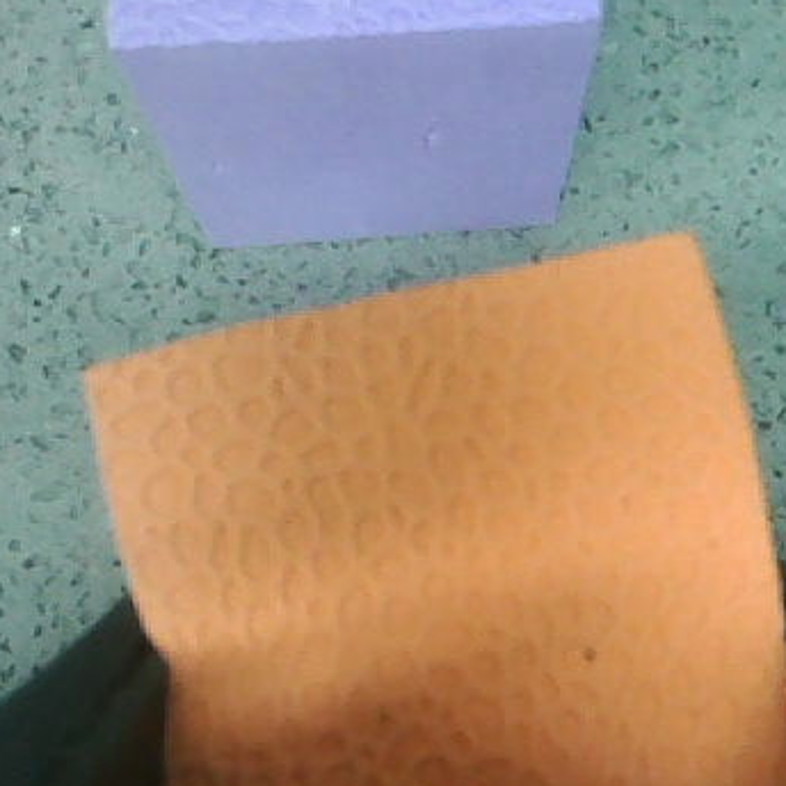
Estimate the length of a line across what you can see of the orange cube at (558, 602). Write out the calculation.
Real size ≈ 5.3 cm
Edges: (164, 658), (777, 572)
Size in the image = √((777 − 164)² + (658 − 572)²) = 619 px
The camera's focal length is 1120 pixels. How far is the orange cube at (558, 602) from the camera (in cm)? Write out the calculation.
Distance = focal length × real size ÷ size in the image = 1120 × 5.3 ÷ 619 = 9.6 cm
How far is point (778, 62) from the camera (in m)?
0.20
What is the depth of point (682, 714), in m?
0.10
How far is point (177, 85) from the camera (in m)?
0.14
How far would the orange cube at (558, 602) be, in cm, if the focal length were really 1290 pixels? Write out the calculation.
Distance = focal length × real size ÷ size in the image = 1290 × 5.3 ÷ 619 = 11.0 cm
